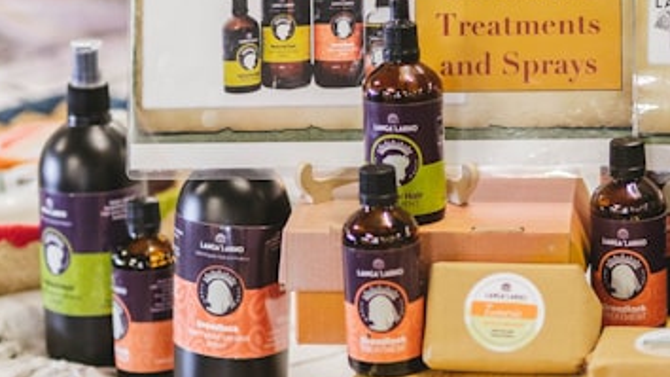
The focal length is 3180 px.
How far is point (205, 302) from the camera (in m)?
1.82
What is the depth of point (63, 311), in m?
1.94
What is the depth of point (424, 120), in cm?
183.7
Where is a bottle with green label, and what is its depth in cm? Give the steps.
Pixel: (80, 216)
Endpoints: (76, 360), (88, 38)
Span in pixels = √((88 − 76)² + (360 − 38)²) = 322 px
Physical span ≈ 19.4 cm
Distance = focal length × physical span / span in pixels = 3180 × 19.4 / 322 = 191.6 cm
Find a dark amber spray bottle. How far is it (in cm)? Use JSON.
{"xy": [407, 118], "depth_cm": 182.9}
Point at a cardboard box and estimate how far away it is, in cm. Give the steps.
Pixel: (460, 232)
Endpoints: (282, 254), (589, 205)
Span in pixels = √((589 − 282)² + (254 − 205)²) = 311 px
Physical span ≈ 17.8 cm
Distance = focal length × physical span / span in pixels = 3180 × 17.8 / 311 = 182.0 cm
